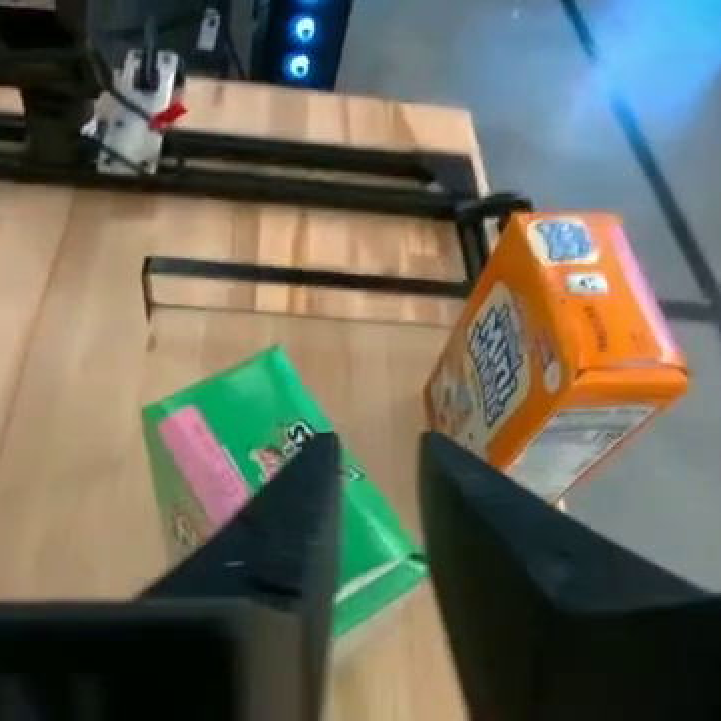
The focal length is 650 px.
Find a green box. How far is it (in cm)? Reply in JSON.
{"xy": [251, 403], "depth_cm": 16.5}
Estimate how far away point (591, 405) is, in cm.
20.3
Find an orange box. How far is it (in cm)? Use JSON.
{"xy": [559, 371], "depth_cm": 19.7}
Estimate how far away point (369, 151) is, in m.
0.641
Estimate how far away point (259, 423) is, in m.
0.161
